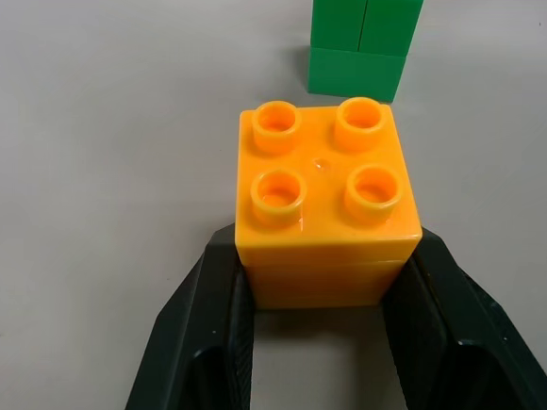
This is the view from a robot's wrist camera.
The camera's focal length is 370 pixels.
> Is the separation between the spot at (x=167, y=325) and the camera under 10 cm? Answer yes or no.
yes
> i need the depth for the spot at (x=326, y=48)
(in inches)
4.8
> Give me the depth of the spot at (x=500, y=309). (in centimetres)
6.3
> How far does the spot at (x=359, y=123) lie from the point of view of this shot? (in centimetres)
8.0
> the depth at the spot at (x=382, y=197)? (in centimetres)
7.1
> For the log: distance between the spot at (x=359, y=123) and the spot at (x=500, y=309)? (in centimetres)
4.5
